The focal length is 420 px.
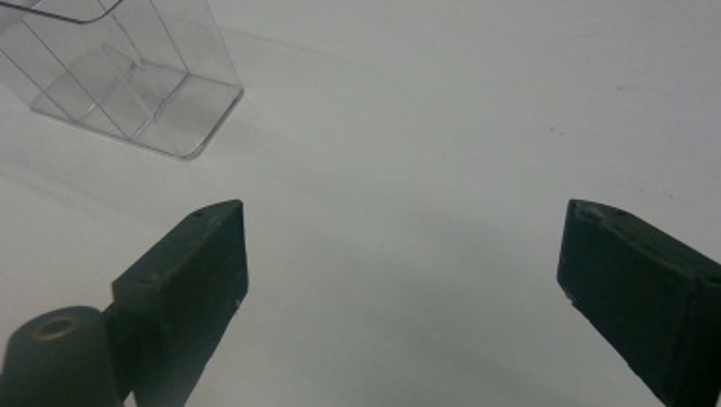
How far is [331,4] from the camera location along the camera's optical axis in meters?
0.288

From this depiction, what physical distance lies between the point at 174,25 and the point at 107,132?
0.089 meters

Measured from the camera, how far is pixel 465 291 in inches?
6.98

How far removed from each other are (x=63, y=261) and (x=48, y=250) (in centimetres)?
1.2

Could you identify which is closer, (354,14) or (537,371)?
(537,371)

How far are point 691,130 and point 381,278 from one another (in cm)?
17.6

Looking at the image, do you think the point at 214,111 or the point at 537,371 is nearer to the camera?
the point at 537,371

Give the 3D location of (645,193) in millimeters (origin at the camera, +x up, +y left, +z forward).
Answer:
(5, -135, 192)

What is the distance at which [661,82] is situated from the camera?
0.737 feet

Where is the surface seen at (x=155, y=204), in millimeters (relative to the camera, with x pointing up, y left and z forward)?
(0, 106, 214)

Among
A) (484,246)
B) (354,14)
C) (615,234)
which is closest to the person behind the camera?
(615,234)

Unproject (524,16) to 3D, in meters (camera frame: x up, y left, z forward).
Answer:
(0.121, -0.106, 0.262)

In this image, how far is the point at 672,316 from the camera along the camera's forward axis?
67mm

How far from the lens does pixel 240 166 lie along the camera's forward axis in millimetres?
222

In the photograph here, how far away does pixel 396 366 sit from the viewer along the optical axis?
16.5cm

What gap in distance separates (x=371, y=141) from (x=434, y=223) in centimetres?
5.9

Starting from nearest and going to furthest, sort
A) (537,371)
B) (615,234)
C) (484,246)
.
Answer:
(615,234) < (537,371) < (484,246)

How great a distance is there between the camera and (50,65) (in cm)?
19.3

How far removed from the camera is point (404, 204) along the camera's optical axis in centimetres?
20.2

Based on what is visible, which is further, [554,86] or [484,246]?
[554,86]

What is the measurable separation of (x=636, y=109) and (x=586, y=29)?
0.067m

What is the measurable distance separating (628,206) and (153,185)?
237 millimetres

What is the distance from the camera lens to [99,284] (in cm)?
19.4
